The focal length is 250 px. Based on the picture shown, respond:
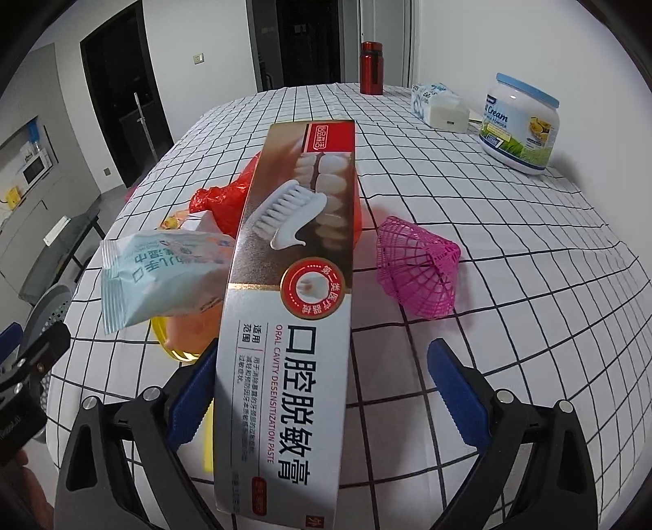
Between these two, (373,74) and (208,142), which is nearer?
(208,142)

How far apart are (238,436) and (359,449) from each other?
69mm

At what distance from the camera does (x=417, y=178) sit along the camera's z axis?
0.271 metres

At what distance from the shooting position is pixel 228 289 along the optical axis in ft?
0.323

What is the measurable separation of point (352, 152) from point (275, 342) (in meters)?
0.097

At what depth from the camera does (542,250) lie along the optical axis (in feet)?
0.639

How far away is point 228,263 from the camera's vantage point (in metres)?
0.122

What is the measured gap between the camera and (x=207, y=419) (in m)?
0.122

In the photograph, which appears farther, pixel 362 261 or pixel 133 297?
pixel 362 261

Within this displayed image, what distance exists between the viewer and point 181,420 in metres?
0.062

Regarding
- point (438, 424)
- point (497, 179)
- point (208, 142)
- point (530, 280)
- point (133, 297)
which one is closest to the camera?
point (133, 297)

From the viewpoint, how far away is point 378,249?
19.9 centimetres

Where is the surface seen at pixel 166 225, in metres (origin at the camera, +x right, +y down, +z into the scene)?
(-0.165, -0.054, 0.214)

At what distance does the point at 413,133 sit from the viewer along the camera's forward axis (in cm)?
37.7

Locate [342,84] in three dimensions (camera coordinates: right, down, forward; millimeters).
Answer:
(57, -763, 771)

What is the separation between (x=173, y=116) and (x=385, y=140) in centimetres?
235.8

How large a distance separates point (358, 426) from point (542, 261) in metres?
0.236

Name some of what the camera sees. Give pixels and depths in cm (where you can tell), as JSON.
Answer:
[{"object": "toothpaste box", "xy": [289, 285], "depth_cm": 9.6}, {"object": "pink mesh net", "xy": [420, 265]}]
